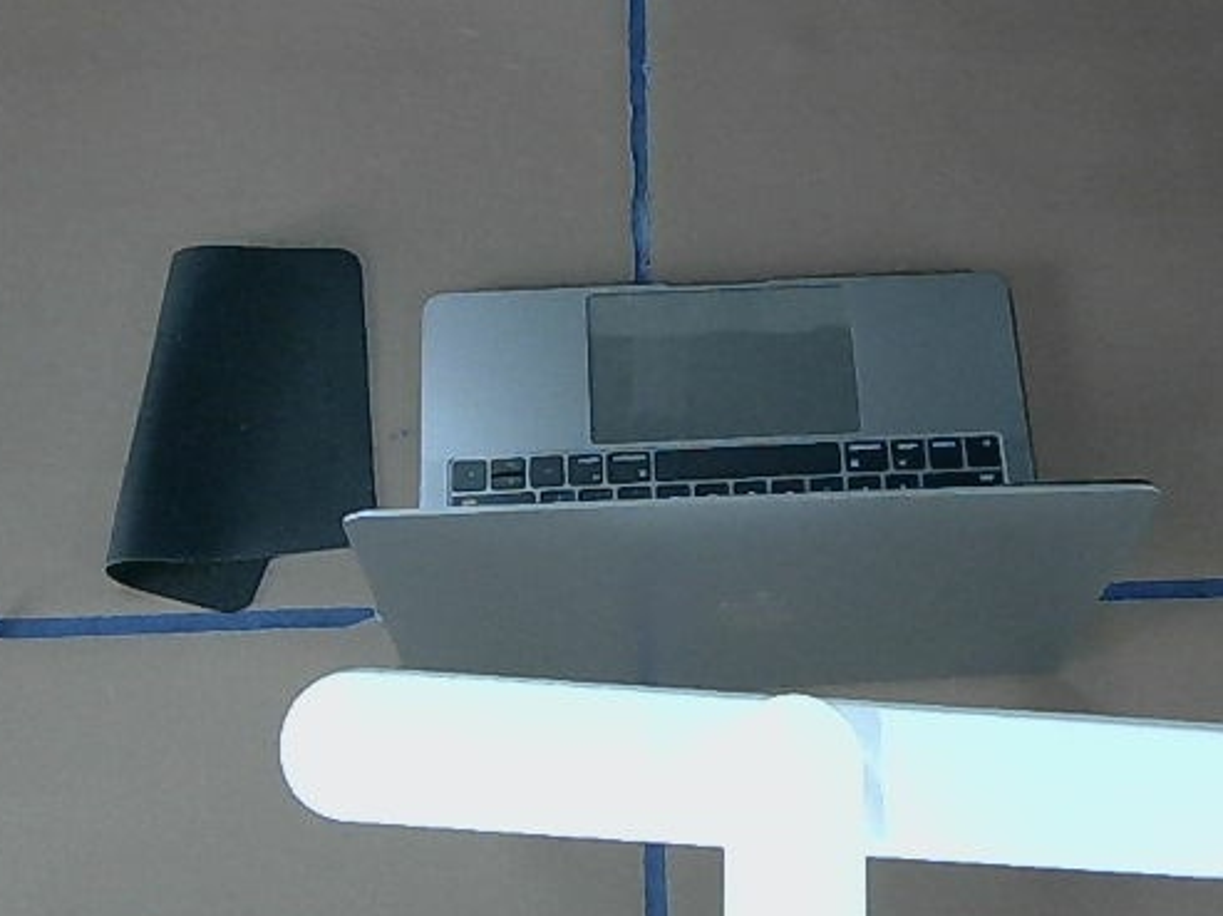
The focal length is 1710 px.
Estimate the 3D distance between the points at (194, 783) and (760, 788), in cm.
42.5
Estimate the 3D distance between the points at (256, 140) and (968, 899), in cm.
54.3
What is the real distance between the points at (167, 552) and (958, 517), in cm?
40.2
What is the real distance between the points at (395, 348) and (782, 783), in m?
0.49
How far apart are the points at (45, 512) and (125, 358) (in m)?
0.09
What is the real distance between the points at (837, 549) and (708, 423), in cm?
21.6
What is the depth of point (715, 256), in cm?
91.5
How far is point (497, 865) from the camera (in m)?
0.78
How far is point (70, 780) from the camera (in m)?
0.79
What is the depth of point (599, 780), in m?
0.47
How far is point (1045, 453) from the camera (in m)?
0.88
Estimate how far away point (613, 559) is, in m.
0.66
